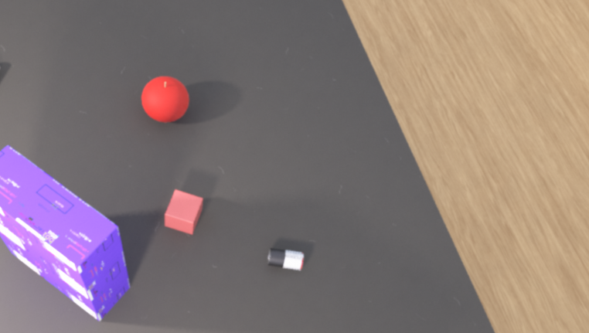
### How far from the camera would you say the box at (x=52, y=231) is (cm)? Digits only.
59.4

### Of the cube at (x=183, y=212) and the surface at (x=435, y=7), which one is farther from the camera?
surface at (x=435, y=7)

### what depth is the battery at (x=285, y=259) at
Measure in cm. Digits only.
83.1

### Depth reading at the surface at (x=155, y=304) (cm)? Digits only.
78.8

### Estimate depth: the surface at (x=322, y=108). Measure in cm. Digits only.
101.3

